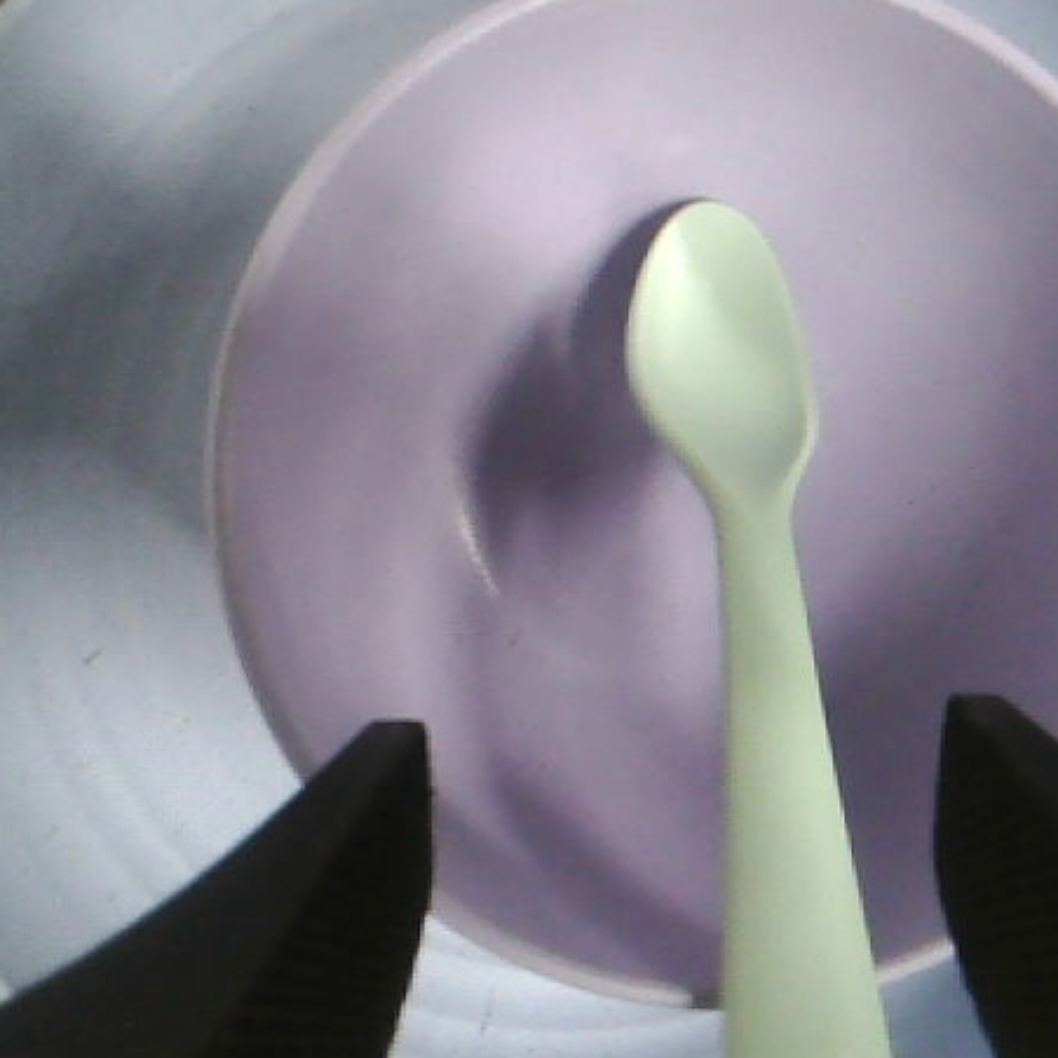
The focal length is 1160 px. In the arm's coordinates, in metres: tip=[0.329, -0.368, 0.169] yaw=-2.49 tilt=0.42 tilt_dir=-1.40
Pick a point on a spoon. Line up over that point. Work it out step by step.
Spoon: pixel (719, 371)
Where the gripper would land: (583, 663)
Offset right in the picture ≈ 0.020 m
Offset up in the picture ≈ 0.049 m
Picture right, in the arm's axes = (cos(yaw), sin(yaw)) = (cos(-2.49), sin(-2.49)) = (-0.795, -0.606)
Picture up, in the arm's axes = (-sin(yaw), cos(yaw)) = (0.606, -0.795)
Move = offset right × picture right + offset up × picture up = 0.020 × (-0.795, -0.606) + 0.049 × (0.606, -0.795) = (0.014, -0.051) m
Goal = tip + move = (0.329, -0.368) + (0.014, -0.051) = (0.343, -0.419) m
Distance to move = √(0.014² + (-0.051)²) = 0.053 m
Lined up before moving (within 0.02 m)? 0.053 ≥ 0.02, so no
